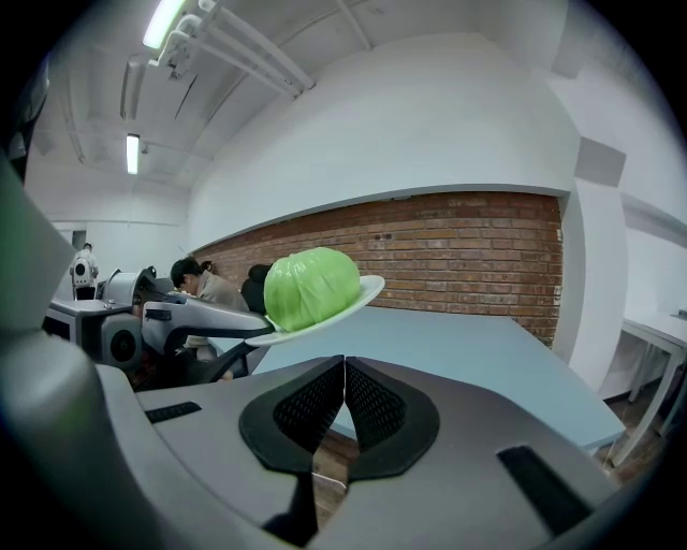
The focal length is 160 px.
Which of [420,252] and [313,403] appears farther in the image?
[420,252]

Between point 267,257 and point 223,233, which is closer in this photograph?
point 267,257

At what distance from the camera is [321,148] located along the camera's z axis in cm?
96.9

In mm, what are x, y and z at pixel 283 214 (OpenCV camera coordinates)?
(-479, -475, 1166)

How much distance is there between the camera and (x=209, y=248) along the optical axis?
2.339m

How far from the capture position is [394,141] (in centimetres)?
74.0

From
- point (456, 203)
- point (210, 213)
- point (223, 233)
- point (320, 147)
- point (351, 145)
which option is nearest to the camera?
point (456, 203)

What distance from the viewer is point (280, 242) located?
1380mm

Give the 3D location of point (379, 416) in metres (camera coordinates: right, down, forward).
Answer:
(0.017, 0.072, 0.067)

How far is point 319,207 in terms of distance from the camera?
1.035 m

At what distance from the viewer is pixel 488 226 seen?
66.6cm

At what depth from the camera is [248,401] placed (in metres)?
0.051

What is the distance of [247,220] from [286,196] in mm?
590

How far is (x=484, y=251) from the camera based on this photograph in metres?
0.689

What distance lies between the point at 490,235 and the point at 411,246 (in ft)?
1.422

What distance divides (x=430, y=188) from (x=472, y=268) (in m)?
0.466

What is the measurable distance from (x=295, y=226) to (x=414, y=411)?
1389 mm

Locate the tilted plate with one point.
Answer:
(362, 292)
